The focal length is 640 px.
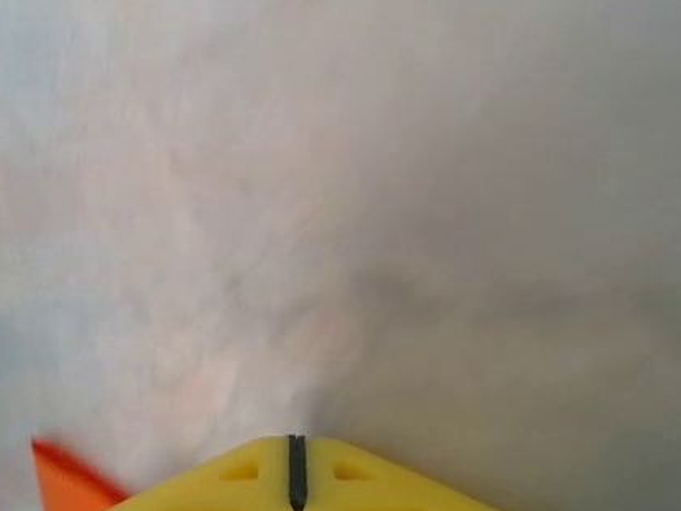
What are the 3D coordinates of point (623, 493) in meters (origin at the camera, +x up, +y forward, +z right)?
(-0.024, 0.068, 0.029)

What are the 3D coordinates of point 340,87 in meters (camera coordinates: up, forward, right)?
(0.021, 0.080, 0.000)

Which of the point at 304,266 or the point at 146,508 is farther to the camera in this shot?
the point at 304,266

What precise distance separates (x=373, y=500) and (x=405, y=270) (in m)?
0.027

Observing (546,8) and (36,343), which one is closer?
(546,8)

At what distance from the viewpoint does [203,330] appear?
0.360ft

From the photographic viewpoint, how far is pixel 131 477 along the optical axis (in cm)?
13.9

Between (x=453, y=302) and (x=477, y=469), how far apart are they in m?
0.021

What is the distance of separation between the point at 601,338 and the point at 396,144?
3.1cm

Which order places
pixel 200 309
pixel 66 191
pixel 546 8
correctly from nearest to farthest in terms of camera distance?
pixel 546 8 → pixel 200 309 → pixel 66 191

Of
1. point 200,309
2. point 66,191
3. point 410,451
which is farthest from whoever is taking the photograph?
point 66,191

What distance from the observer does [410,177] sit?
76mm

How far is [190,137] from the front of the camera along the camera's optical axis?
0.330ft

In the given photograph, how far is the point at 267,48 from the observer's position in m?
0.086

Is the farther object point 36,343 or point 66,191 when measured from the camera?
point 36,343

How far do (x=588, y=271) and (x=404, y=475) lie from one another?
33 mm

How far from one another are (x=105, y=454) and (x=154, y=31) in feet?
0.314

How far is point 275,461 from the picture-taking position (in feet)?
0.271

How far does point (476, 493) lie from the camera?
0.262ft

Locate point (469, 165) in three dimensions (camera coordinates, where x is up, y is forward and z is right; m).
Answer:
(0.010, 0.071, 0.014)

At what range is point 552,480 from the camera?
73 millimetres

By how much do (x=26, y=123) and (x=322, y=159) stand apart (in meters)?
0.086

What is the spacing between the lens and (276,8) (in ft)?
0.274
